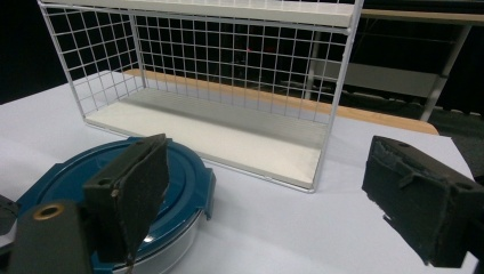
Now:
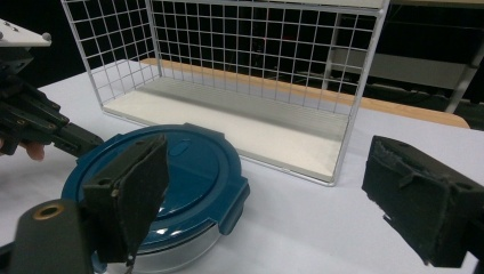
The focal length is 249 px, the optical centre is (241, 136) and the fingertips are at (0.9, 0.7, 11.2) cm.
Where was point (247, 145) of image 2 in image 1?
[229, 154]
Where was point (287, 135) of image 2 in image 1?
[268, 144]
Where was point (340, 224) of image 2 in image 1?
[320, 229]
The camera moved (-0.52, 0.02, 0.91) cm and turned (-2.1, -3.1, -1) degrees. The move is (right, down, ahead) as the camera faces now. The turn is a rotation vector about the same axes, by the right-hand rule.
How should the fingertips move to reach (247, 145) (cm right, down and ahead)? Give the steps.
Same point in image 1: (229, 154)
Lens distortion: small
With the camera's turn undone = (229, 154) rotated by (2.1, 3.1, 1) degrees = (242, 145)
Shift in x = 242 - 247 = -5 px, too small to triangulate
Estimated depth ≈ 33.6 cm
Right of the camera = (x - centre x) * depth / focal length = (247 - 241) * 33.6 / 249 = 0.8 cm
Down from the camera = (y - centre y) * depth / focal length = (145 - 136) * 33.6 / 249 = 1.2 cm
Offset = (right, down, depth) - fingertips = (0.8, 1.2, 33.6) - (0.9, 0.7, 11.2) = (-0.1, 0.5, 22.4) cm
If I closed now, would that point be between the fingertips? no
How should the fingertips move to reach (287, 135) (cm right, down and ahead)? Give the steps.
Same point in image 1: (268, 144)
Lens distortion: small
With the camera's turn undone = (268, 144) rotated by (2.1, 3.1, 1) degrees = (282, 135)
Shift in x = 282 - 287 = -5 px, too small to triangulate
Estimated depth ≈ 35.6 cm
Right of the camera = (x - centre x) * depth / focal length = (287 - 241) * 35.6 / 249 = 6.6 cm
Down from the camera = (y - centre y) * depth / focal length = (135 - 136) * 35.6 / 249 = -0.1 cm
Offset = (right, down, depth) - fingertips = (6.6, -0.1, 35.6) - (0.9, 0.7, 11.2) = (5.7, -0.8, 24.4) cm
If I closed now, would that point be between the fingertips? no
